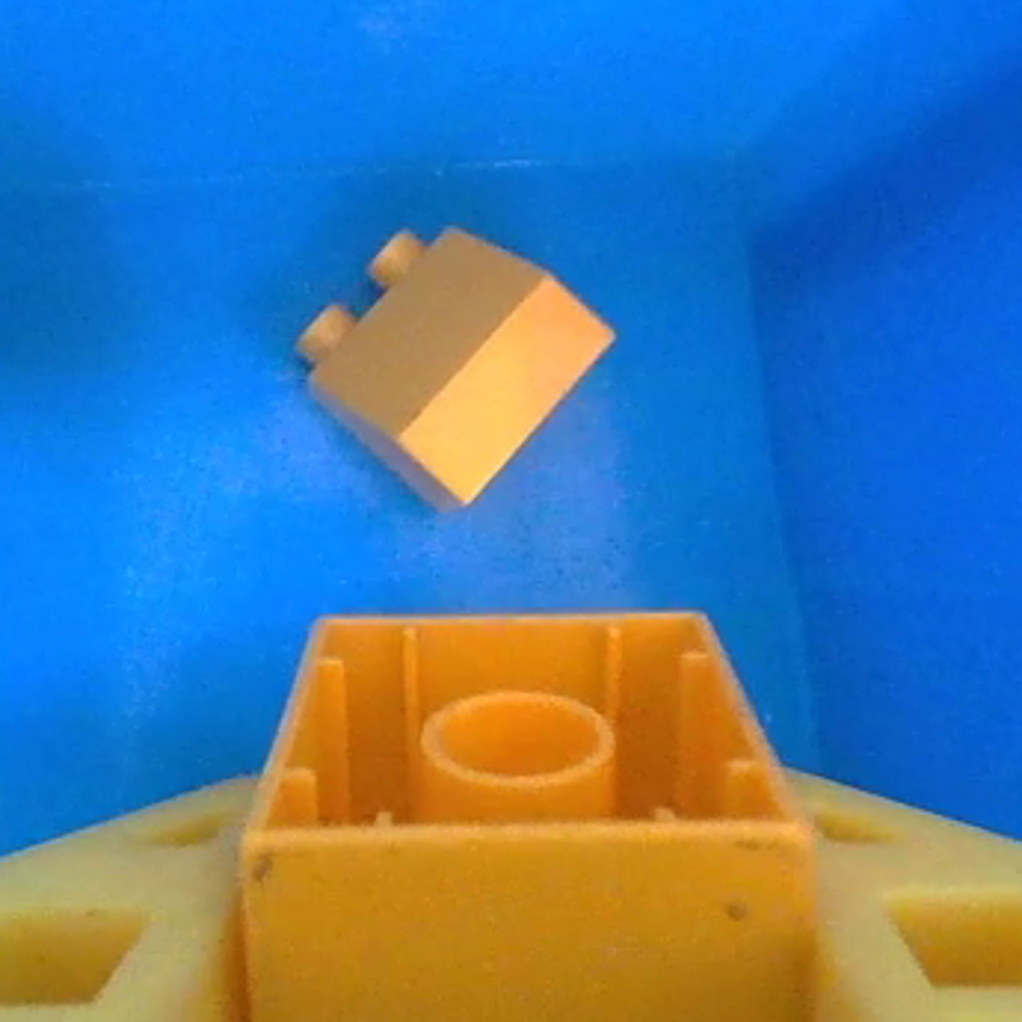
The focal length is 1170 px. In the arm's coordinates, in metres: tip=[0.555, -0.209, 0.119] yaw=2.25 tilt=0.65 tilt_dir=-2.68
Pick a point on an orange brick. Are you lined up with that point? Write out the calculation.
Orange brick: pixel (531, 860)
Going straight down, the gripper lands at: (513, 838)
Error right in the picture ≈ -0.004 m
Error up in the picture ≈ 0.005 m
Picture right, in the arm's axes = (cos(yaw), sin(yaw)) = (cos(2.25), sin(2.25)) = (-0.628, 0.778)
Picture up, in the arm's axes = (-sin(yaw), cos(yaw)) = (-0.778, -0.628)
Move = error right * picture right + error up * picture up = -0.004 * (-0.628, 0.778) + 0.005 * (-0.778, -0.628) = (-0.001, -0.006) m
New position = tip + move = (0.555, -0.209) + (-0.001, -0.006) = (0.554, -0.215) m
Distance to move = sqrt((-0.001)^2 + (-0.006)^2) = 0.006 m
Lined up (within 0.02 m)? 0.006 < 0.02, so yes
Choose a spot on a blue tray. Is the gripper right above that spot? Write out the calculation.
Blue tray: pixel (1017, 433)
Going straight down, the gripper lands at: (513, 838)
Error right in the picture ≈ 0.065 m
Error up in the picture ≈ 0.039 m
Picture right, in the arm's axes = (cos(yaw), sin(yaw)) = (cos(2.25), sin(2.25)) = (-0.628, 0.778)
Picture up, in the arm's axes = (-sin(yaw), cos(yaw)) = (-0.778, -0.628)
Move = error right * picture right + error up * picture up = 0.065 * (-0.628, 0.778) + 0.039 * (-0.778, -0.628) = (-0.071, 0.026) m
New position = tip + move = (0.555, -0.209) + (-0.071, 0.026) = (0.484, -0.183) m
Distance to move = sqrt((-0.071)^2 + 0.026^2) = 0.076 m
Lined up (within 0.02 m)? 0.076 >= 0.02, so no
